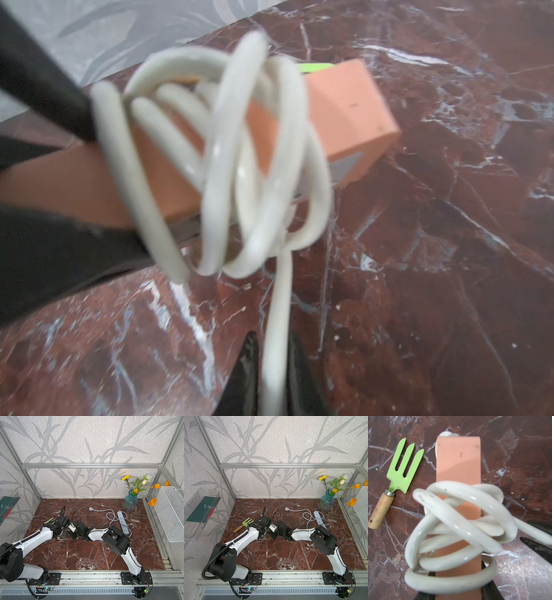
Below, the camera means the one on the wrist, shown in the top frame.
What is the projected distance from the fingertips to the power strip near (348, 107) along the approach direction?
roughly 3 cm
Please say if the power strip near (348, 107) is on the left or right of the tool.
right
